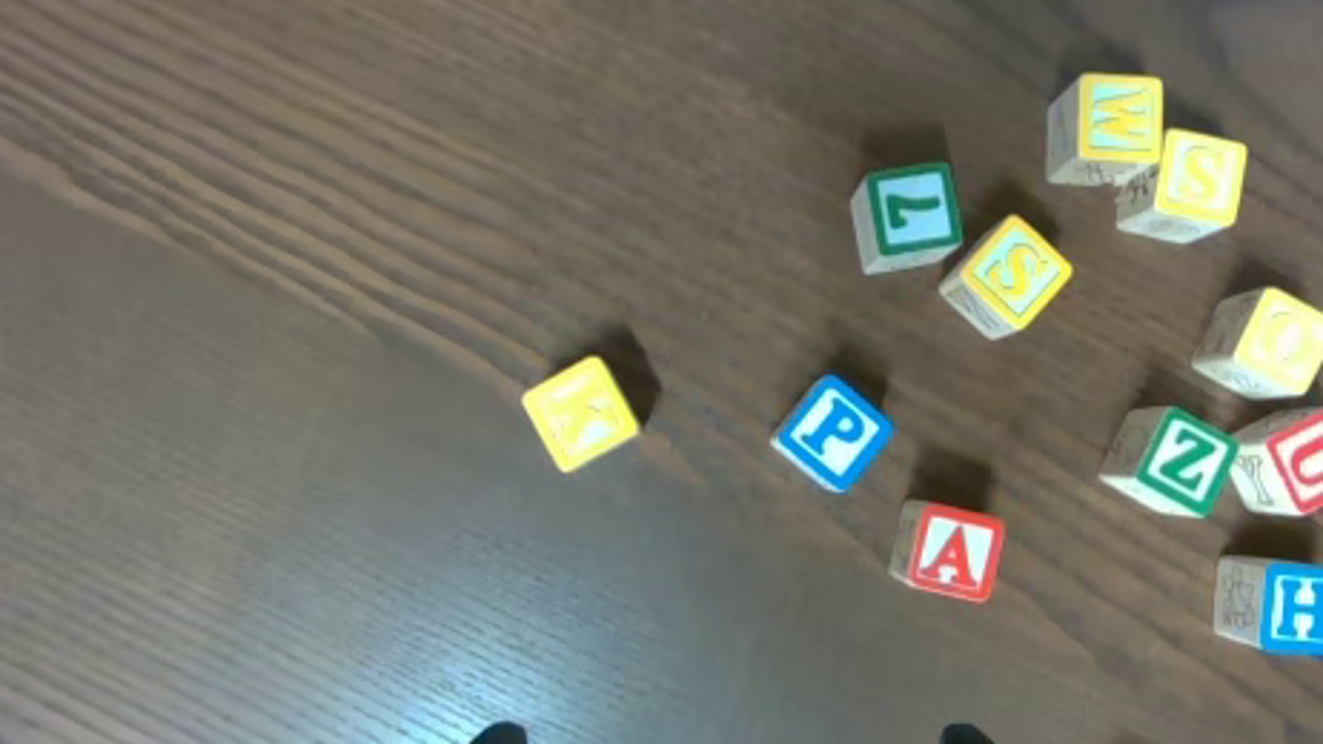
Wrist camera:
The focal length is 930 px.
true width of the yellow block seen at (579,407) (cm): 3.0
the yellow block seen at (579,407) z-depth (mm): 318
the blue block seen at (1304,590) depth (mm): 325
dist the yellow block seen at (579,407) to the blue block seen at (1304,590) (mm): 262
